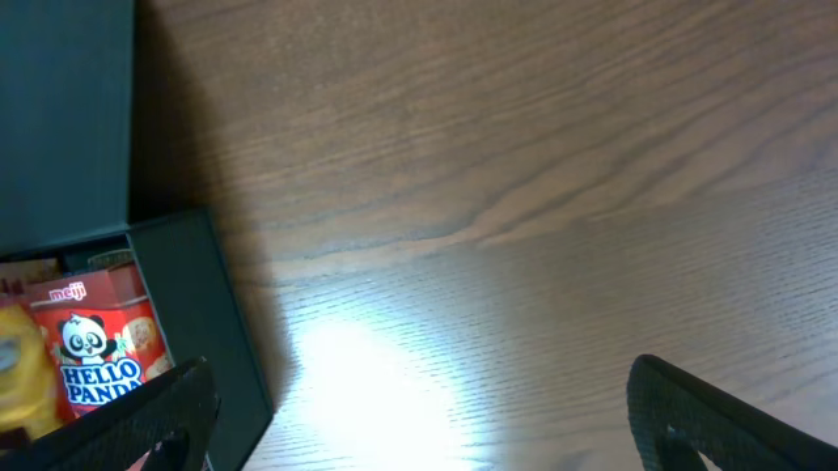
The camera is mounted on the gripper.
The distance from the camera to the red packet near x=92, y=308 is 24 cm.
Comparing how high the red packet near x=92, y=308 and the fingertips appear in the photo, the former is higher.
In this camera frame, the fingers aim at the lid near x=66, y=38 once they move up.
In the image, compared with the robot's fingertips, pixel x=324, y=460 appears lower.
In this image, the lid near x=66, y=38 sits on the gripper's left.
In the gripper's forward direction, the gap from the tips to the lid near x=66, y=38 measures 22 cm.
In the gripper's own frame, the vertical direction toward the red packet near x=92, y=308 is down.
